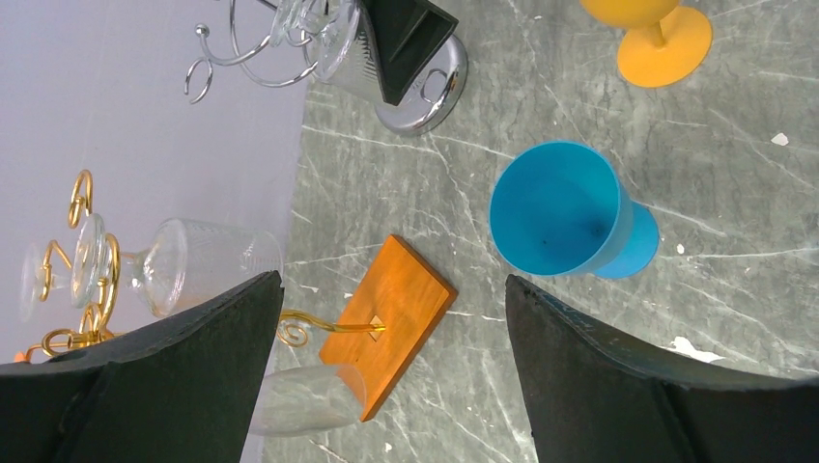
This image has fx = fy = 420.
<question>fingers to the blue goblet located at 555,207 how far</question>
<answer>~21.7 centimeters</answer>
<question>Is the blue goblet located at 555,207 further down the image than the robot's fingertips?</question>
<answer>no</answer>
